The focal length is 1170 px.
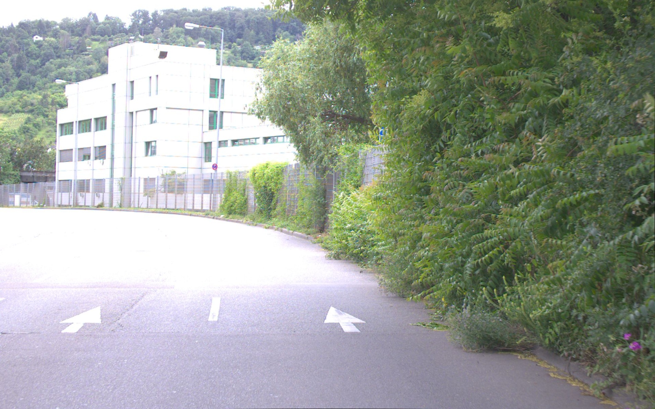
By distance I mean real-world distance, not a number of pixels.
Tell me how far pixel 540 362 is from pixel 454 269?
7.37ft

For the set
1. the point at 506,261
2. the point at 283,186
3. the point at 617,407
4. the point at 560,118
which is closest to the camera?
the point at 617,407

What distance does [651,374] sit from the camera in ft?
25.7

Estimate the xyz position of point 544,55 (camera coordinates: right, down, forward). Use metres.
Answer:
(2.03, -1.34, 10.81)

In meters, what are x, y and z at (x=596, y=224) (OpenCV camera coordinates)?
(1.87, 0.16, 8.06)

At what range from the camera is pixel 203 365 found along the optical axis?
34.2 feet

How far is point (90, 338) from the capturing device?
1259 centimetres

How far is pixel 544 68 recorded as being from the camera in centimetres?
1101

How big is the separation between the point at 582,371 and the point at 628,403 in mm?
1316

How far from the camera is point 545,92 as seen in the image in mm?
10382

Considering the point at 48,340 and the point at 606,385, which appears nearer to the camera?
the point at 606,385

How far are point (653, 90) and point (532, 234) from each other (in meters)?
2.67

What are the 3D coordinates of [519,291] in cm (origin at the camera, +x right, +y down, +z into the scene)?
(197, 92, 1187)

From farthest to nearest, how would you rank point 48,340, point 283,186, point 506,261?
point 283,186
point 48,340
point 506,261

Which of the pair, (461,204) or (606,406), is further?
(461,204)

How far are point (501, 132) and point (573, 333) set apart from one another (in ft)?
7.58

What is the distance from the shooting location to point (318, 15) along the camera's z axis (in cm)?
1609

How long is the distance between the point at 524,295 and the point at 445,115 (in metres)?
2.33

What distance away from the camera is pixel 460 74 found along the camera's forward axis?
12.7 meters

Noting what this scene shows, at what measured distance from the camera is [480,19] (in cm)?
1205

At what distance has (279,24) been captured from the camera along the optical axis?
1693 centimetres

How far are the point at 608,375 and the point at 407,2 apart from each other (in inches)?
277

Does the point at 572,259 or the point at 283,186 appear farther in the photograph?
the point at 283,186
